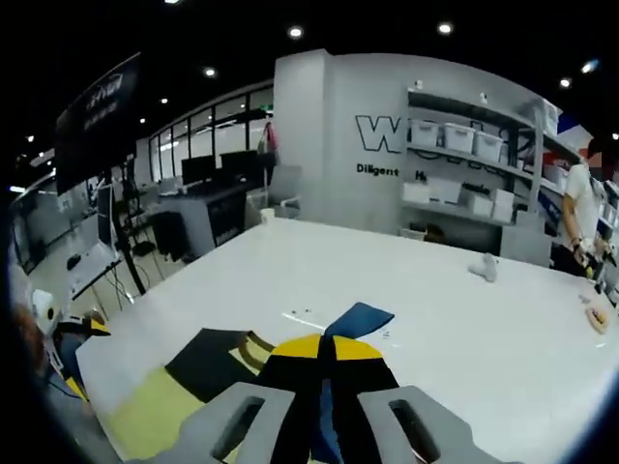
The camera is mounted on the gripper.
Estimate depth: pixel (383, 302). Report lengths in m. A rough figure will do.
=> 0.52
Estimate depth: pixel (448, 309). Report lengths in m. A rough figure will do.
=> 0.47
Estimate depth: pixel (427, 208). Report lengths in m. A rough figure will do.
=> 1.71
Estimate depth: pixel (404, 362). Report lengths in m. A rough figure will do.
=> 0.34
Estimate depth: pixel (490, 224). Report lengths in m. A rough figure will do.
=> 1.90
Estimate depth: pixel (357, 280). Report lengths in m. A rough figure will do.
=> 0.61
